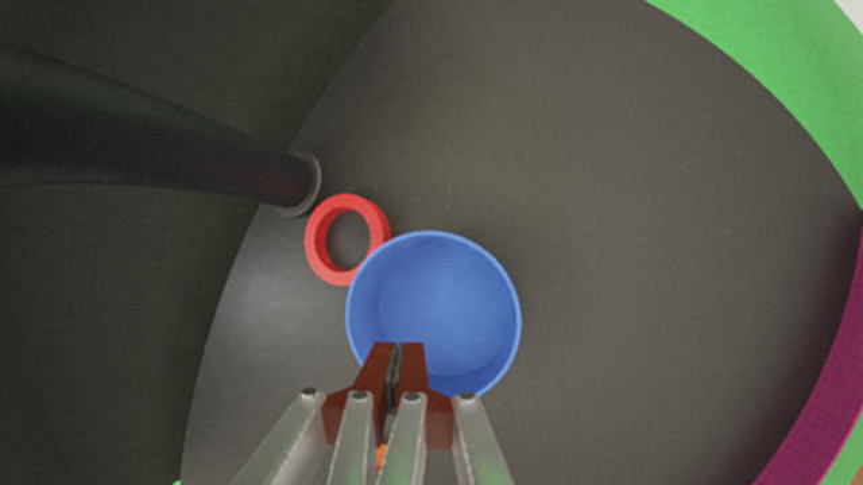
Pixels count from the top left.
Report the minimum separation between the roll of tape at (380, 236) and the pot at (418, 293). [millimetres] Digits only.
7
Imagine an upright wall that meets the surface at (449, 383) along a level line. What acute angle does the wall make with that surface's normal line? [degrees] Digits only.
86
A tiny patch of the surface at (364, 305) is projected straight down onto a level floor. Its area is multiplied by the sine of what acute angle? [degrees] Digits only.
2
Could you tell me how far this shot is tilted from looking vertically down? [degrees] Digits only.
14
